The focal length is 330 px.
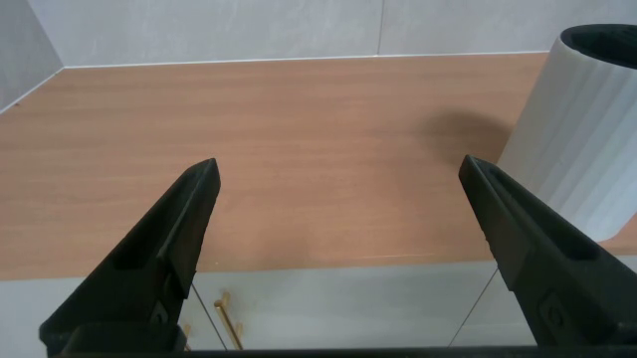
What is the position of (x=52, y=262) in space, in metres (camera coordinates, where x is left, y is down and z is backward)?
(0.296, 0.089, -0.354)

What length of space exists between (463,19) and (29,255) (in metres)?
0.938

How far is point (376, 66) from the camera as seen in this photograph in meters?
0.808

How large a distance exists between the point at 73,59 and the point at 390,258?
2.994 feet

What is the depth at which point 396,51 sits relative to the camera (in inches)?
32.97

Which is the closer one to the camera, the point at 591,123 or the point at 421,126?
the point at 591,123

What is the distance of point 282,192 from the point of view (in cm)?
43.8

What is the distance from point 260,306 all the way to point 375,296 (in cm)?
15.1

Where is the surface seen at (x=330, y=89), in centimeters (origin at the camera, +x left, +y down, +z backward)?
(-2.7, -20.2, -70.3)

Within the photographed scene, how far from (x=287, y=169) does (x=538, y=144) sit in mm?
313

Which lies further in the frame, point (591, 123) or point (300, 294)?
point (300, 294)

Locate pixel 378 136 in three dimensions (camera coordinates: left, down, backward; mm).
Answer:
(-101, -77, -548)

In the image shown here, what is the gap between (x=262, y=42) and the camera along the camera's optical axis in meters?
0.801

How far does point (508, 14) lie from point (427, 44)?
0.199m

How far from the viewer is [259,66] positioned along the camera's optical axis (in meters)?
0.809

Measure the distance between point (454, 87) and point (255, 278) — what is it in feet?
1.927

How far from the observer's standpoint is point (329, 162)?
491 millimetres

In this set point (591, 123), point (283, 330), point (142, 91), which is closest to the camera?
point (591, 123)

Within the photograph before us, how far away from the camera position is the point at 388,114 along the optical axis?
23.98 inches

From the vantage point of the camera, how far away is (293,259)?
35.3 centimetres

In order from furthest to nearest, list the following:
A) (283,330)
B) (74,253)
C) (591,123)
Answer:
(283,330) → (74,253) → (591,123)

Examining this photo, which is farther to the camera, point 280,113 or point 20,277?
point 280,113

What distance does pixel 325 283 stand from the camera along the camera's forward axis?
1.271 feet
